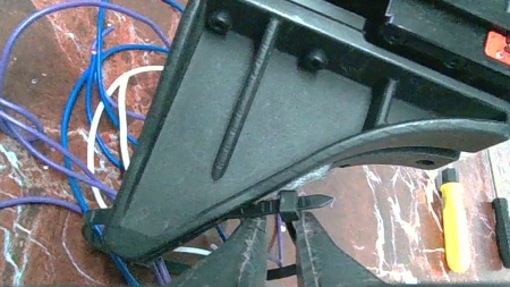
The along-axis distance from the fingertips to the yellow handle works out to 8.2 centimeters.
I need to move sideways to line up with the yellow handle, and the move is 13.9 centimeters to the right.
